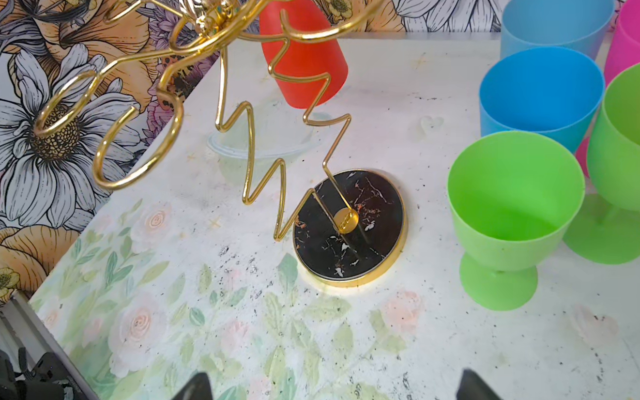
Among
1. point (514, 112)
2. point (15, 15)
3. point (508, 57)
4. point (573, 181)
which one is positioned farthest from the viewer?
point (15, 15)

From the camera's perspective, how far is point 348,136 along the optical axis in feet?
1.725

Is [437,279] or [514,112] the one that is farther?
[437,279]

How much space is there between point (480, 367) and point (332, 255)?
19.2 centimetres

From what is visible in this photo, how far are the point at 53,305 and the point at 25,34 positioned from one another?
451 mm

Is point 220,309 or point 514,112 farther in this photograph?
point 220,309

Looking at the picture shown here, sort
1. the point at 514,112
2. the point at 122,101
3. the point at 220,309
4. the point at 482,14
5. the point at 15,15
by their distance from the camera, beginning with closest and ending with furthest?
the point at 514,112 → the point at 220,309 → the point at 482,14 → the point at 15,15 → the point at 122,101

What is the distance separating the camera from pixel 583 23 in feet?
0.949

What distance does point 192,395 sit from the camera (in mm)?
84

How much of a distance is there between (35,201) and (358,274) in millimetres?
664

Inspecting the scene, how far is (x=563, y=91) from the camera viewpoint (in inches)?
10.54

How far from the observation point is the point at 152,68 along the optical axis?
30.36 inches

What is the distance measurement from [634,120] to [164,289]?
59.3cm

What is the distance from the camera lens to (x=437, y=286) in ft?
1.181

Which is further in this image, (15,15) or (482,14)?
(15,15)

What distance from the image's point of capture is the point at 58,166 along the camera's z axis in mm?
674

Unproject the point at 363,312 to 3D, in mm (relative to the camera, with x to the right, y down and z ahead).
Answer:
(52, 124, 379)

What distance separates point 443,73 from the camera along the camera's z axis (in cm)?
51.2

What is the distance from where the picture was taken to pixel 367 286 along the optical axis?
0.392 metres

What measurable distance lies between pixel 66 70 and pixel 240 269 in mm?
521

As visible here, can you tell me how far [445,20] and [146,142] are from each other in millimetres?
698

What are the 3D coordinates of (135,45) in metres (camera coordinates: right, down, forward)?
(-0.401, -0.315, 0.731)

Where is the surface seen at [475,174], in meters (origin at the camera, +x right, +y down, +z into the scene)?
(0.124, -0.018, 0.254)
